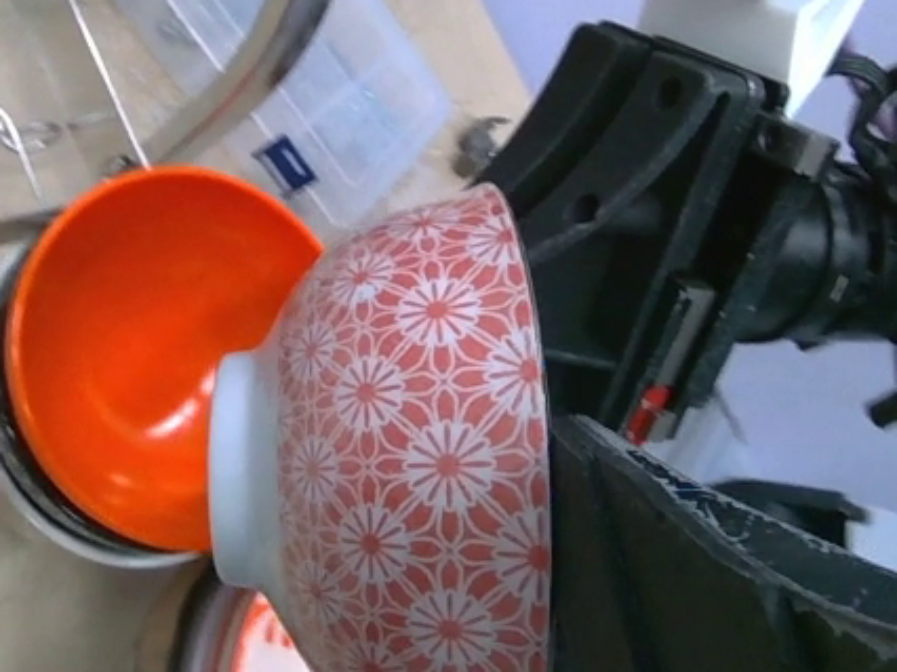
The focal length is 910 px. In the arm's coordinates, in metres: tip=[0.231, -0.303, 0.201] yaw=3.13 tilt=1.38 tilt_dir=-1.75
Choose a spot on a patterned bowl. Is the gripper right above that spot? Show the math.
Patterned bowl: pixel (382, 529)
Where the gripper would land: (277, 437)
Error right in the image ≈ 0.005 m
Error up in the image ≈ -0.018 m
Image right, in the arm's axes = (cos(yaw), sin(yaw)) = (cos(3.13), sin(3.13)) = (-1.000, 0.012)
Image up, in the arm's axes = (-sin(yaw), cos(yaw)) = (-0.012, -1.000)
Move = error right × image right + error up × image up = 0.005 × (-1.000, 0.012) + (-0.018) × (-0.012, -1.000) = (-0.005, 0.018) m
Target = tip + move = (0.231, -0.303) + (-0.005, 0.018) = (0.226, -0.285) m
Length of the move = √((-0.005)² + 0.018²) = 0.019 m
Lined up (within 0.02 m)? 0.019 < 0.02, so yes
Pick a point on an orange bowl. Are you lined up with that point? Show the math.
Orange bowl: pixel (165, 266)
Where the gripper would land: (277, 437)
Error right in the image ≈ 0.042 m (as if seen from straight overhead; perspective puts the point's pixel left of the landing spot)
Error up in the image ≈ 0.095 m
Image right, in the arm's axes = (cos(yaw), sin(yaw)) = (cos(3.13), sin(3.13)) = (-1.000, 0.012)
Image up, in the arm's axes = (-sin(yaw), cos(yaw)) = (-0.012, -1.000)
Move = error right × image right + error up × image up = 0.042 × (-1.000, 0.012) + 0.095 × (-0.012, -1.000) = (-0.043, -0.094) m
Target = tip + move = (0.231, -0.303) + (-0.043, -0.094) = (0.188, -0.397) m
Length of the move = √((-0.043)² + (-0.094)²) = 0.103 m
Lined up (within 0.02 m)? 0.103 ≥ 0.02, so no
